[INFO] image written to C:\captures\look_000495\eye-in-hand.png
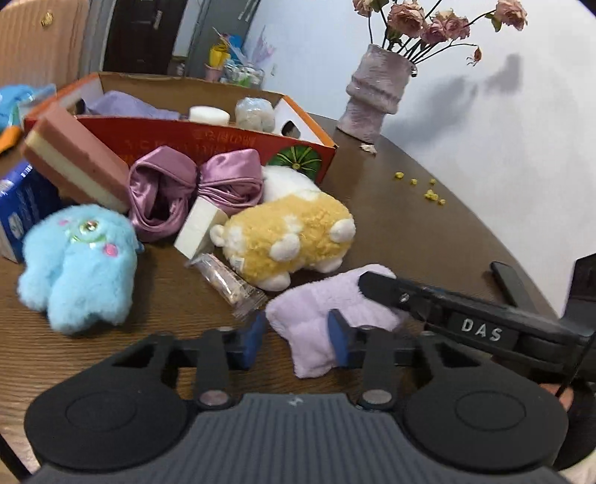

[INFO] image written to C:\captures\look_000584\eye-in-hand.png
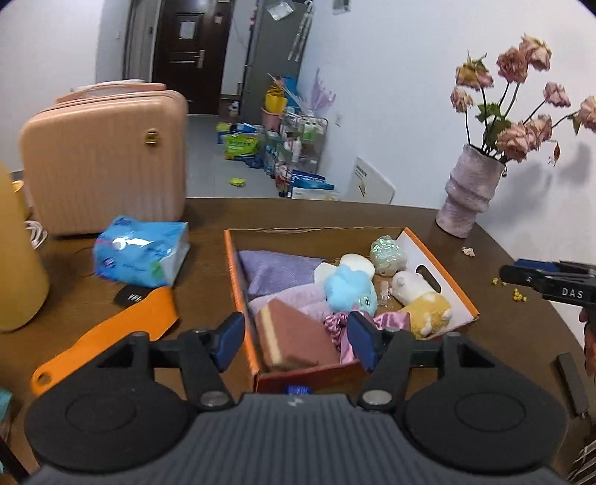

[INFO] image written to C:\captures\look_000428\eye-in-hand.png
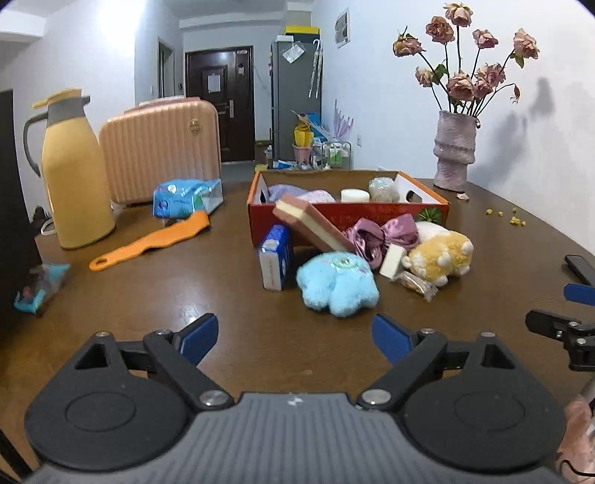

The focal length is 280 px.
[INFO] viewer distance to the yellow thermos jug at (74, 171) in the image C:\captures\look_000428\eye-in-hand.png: 15 in
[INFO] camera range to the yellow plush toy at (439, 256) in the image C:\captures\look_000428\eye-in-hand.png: 12 in
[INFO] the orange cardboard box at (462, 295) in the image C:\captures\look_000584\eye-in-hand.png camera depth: 14 in
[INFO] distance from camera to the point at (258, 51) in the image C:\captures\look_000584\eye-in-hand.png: 88 in
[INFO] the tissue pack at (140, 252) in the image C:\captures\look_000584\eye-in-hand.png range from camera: 13 in
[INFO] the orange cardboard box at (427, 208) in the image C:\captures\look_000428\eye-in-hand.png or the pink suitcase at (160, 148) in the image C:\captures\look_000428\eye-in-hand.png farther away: The pink suitcase
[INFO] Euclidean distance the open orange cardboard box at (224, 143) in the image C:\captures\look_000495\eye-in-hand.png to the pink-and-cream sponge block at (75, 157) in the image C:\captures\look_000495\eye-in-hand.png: 5 in
